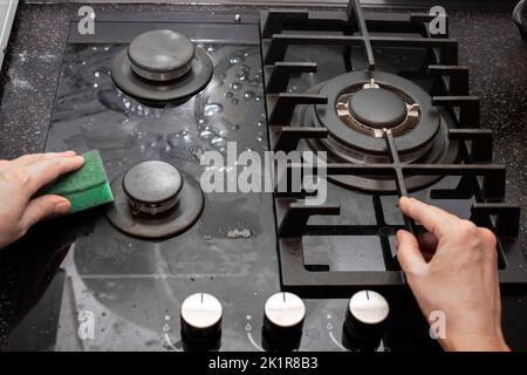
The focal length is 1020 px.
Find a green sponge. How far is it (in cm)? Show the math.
Pixel: (83, 185)
Endpoints: (39, 195), (105, 175)
Apparent size = sqrt((105 - 39)**2 + (195 - 175)**2) = 69 px
Actual size ~ 6.1 cm
Distance from the camera = focal length * actual size / apparent size = 1020 * 6.1 / 69 = 90.2 cm
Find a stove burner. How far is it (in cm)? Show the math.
Pixel: (370, 122)
Endpoints: (301, 107), (457, 147)
Apparent size = sqrt((457 - 301)**2 + (147 - 107)**2) = 161 px
Actual size ~ 15.4 cm
Distance from the camera = focal length * actual size / apparent size = 1020 * 15.4 / 161 = 97.6 cm
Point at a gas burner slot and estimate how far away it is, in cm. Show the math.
Pixel: (162, 68)
Endpoints: (111, 68), (212, 67)
Apparent size = sqrt((212 - 111)**2 + (68 - 67)**2) = 101 px
Actual size ~ 9.9 cm
Distance from the camera = focal length * actual size / apparent size = 1020 * 9.9 / 101 = 100.0 cm
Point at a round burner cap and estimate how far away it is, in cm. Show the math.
Pixel: (161, 55)
Endpoints: (128, 55), (193, 54)
Apparent size = sqrt((193 - 128)**2 + (55 - 54)**2) = 65 px
Actual size ~ 6.4 cm
Distance from the camera = focal length * actual size / apparent size = 1020 * 6.4 / 65 = 100.4 cm
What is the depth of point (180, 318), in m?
0.846
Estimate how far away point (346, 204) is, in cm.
93.7
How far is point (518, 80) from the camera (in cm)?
107.7
